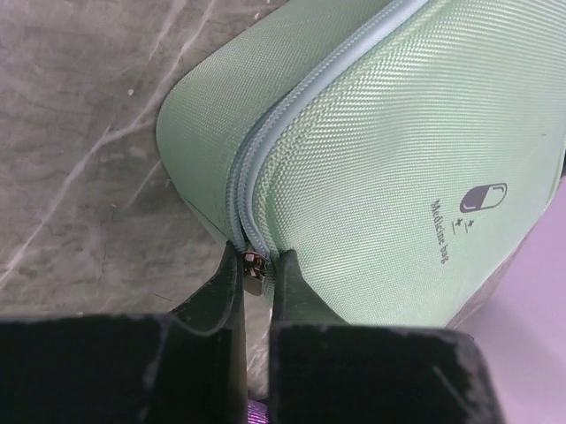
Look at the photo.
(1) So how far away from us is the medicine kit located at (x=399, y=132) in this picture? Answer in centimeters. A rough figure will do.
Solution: Roughly 14 cm.
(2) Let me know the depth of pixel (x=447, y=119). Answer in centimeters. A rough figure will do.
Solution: About 15 cm.
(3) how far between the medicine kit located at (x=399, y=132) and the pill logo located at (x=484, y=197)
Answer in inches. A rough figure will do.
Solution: Somewhere around 3 in.
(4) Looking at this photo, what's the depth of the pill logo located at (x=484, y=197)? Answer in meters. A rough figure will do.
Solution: The pill logo located at (x=484, y=197) sits about 0.19 m away.
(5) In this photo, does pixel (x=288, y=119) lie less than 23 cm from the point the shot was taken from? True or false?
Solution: true
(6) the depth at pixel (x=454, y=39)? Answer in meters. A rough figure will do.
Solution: 0.13 m, roughly.
